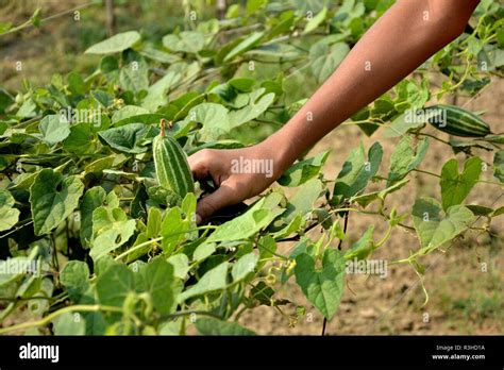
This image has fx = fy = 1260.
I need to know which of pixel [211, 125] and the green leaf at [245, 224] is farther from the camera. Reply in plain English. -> Of the pair pixel [211, 125] and the green leaf at [245, 224], the one farther out is pixel [211, 125].
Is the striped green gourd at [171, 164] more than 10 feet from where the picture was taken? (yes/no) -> no
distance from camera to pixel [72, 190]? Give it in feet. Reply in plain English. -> Seen from the camera, pixel [72, 190] lies at a depth of 5.0 feet.
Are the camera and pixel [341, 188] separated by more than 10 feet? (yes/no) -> no
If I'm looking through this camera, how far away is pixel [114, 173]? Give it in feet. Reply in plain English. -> The camera sees pixel [114, 173] at a depth of 5.2 feet.
